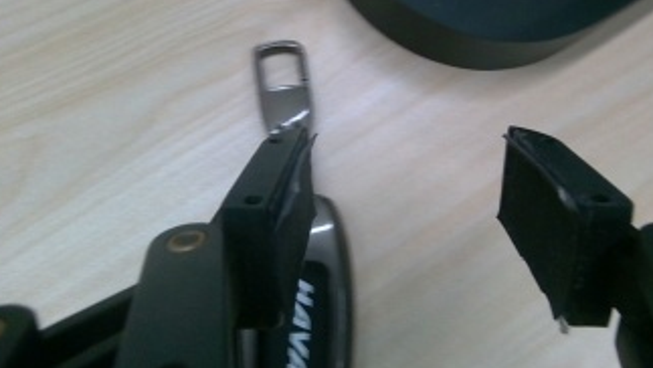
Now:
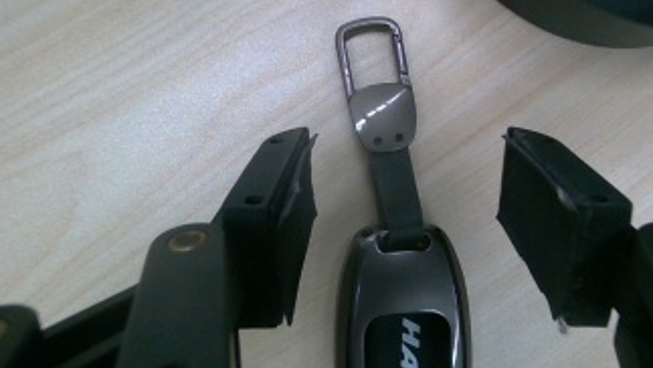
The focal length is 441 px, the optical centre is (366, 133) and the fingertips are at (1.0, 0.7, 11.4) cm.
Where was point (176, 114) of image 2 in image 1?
[121, 110]
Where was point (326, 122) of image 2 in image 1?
[241, 119]
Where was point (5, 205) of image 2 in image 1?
out of view
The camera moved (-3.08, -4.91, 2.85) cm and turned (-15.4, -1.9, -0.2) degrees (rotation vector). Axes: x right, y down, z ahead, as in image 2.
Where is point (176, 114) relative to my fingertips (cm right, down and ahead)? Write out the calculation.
Match in image 1: (121, 110)
Lens distortion: small
With the camera's turn undone = (121, 110) rotated by (15.4, 1.9, 0.2) degrees = (128, -13)
Disparity in y = -13 − 114 = -127 px
Pixels from centre = -13 − 133 = -146 px
Depth = (focal length × move down − pixels from centre × move ahead) / disparity = (441 × (-4.91) − (-146) × 2.85) / (-127) = (-2165.31 − (-416.1)) / (-127) = -1749.21 / (-127) = 13.8 cm
Right of the camera = (x − centre x) × depth / focal length = (176 − 366) × 13.8 / 441 = -5.9 cm
Down from the camera = (y − centre y) × depth / focal length = (114 − 133) × 13.8 / 441 = -0.6 cm
Offset = (right, down, depth) − fingertips = (-5.9, -0.6, 13.8) − (1.0, 0.7, 11.4) = (-6.9, -1.3, 2.4) cm
Would the fingertips close on that exact spot? no
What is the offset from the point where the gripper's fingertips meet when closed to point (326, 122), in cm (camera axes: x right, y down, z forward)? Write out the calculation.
Match in image 1: (241, 119)
Lens distortion: small
With the camera's turn undone = (241, 119) rotated by (15.4, 1.9, 0.2) degrees = (252, -3)
Disparity in y = -3 − 122 = -125 px
Pixels from centre = -3 − 133 = -136 px
Depth = (focal length × move down − pixels from centre × move ahead) / disparity = (441 × (-4.91) − (-136) × 2.85) / (-125) = (-2165.31 − (-387.6)) / (-125) = -1777.71 / (-125) = 14.2 cm
Right of the camera = (x − centre x) × depth / focal length = (326 − 366) × 14.2 / 441 = -1.3 cm
Down from the camera = (y − centre y) × depth / focal length = (122 − 133) × 14.2 / 441 = -0.4 cm
Offset = (right, down, depth) − fingertips = (-1.3, -0.4, 14.2) − (1.0, 0.7, 11.4) = (-2.3, -1.1, 2.8) cm
Would the fingertips close on that exact spot? no
